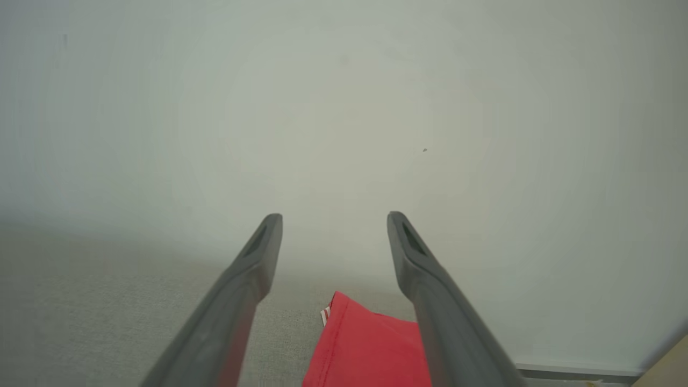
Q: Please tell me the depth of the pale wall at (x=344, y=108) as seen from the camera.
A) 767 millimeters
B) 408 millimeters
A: B
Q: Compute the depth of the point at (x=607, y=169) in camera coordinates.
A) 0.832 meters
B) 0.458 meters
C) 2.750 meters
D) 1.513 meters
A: B
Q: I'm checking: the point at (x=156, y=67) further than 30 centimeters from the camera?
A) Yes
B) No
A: A
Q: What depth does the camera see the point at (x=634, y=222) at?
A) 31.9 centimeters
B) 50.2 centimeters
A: B
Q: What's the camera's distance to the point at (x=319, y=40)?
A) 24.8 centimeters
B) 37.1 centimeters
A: B
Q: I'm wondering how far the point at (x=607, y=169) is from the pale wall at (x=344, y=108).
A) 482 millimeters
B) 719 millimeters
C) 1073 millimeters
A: A
